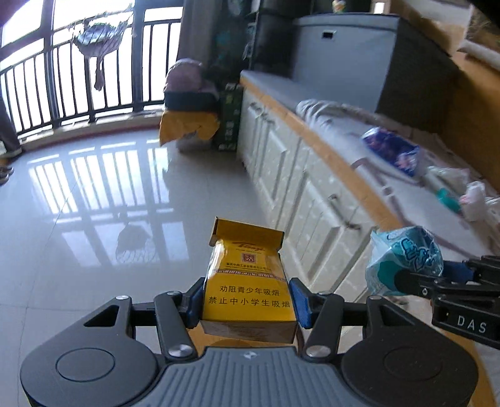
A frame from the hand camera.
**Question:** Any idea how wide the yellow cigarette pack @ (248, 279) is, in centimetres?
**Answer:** 4.9 centimetres

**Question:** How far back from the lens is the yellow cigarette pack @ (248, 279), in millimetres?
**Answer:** 134 millimetres

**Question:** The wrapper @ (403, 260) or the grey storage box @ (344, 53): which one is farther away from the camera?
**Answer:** The grey storage box

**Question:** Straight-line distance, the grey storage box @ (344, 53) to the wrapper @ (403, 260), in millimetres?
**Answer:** 794 millimetres

